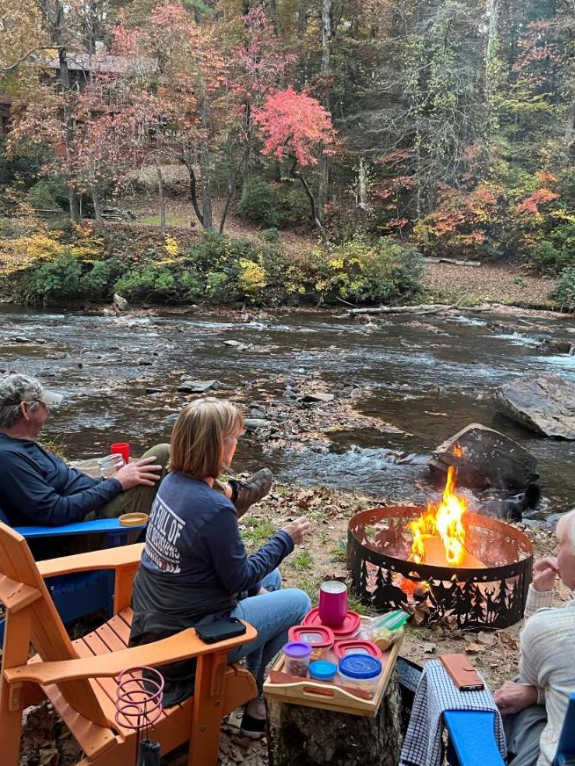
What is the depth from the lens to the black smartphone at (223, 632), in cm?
235.9
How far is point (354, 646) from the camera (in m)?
2.512
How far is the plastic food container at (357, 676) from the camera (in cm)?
234.0
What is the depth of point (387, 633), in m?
2.637
